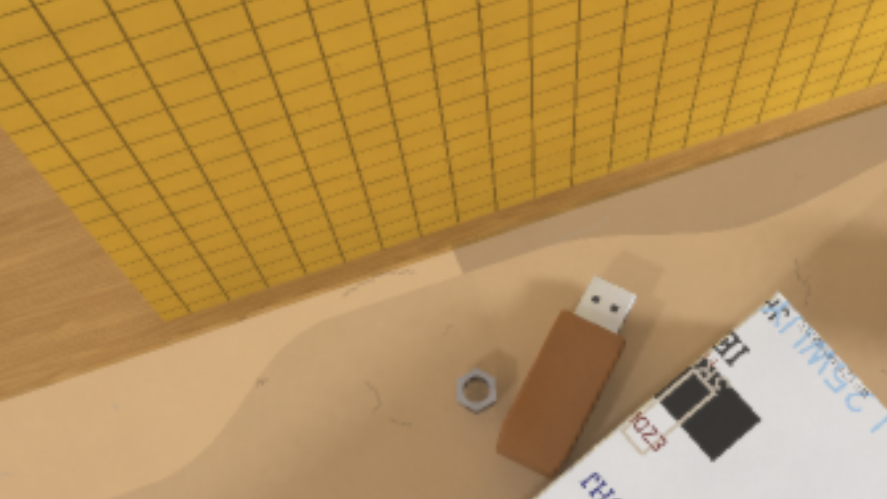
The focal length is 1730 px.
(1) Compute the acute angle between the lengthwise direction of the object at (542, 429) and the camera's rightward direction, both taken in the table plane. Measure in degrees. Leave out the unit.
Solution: 63
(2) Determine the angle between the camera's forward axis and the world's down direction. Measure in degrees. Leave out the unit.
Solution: 18
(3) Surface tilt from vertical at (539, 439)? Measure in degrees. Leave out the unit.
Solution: 87
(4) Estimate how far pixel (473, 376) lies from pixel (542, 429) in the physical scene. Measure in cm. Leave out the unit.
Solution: 2
